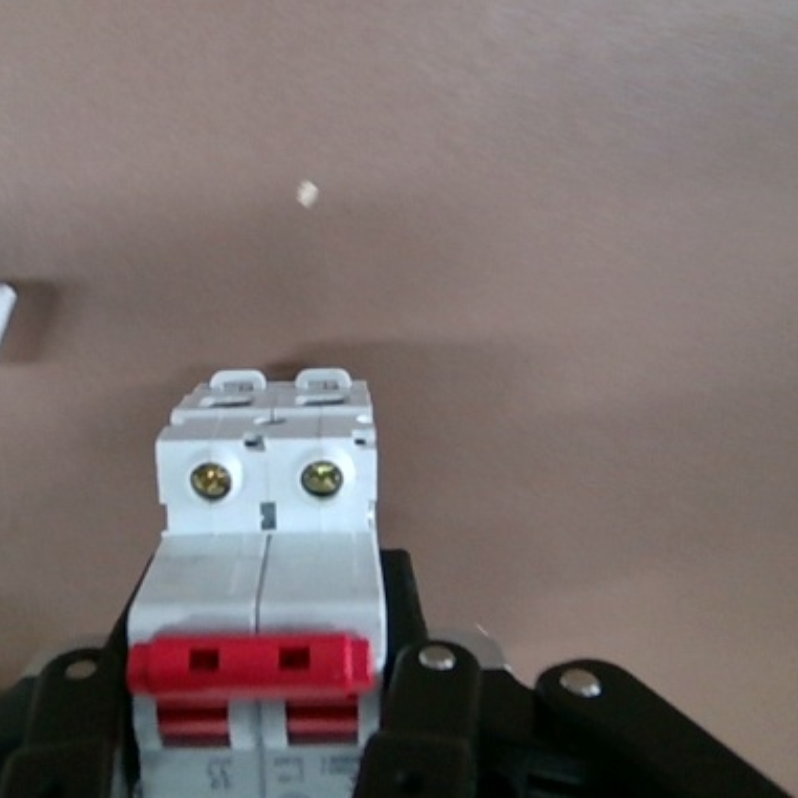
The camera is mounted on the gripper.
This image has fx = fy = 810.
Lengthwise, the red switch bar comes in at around 0.03m.
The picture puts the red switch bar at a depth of 0.11m.
